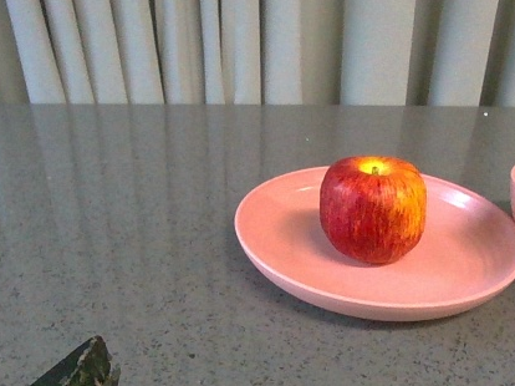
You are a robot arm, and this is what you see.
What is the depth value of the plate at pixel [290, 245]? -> 35.2 cm, roughly.
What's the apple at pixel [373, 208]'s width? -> Best guess: 6.6 cm.
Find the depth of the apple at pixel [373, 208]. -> The camera is 29.5 cm from the apple at pixel [373, 208].
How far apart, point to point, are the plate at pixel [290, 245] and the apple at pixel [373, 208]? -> 7.7 cm
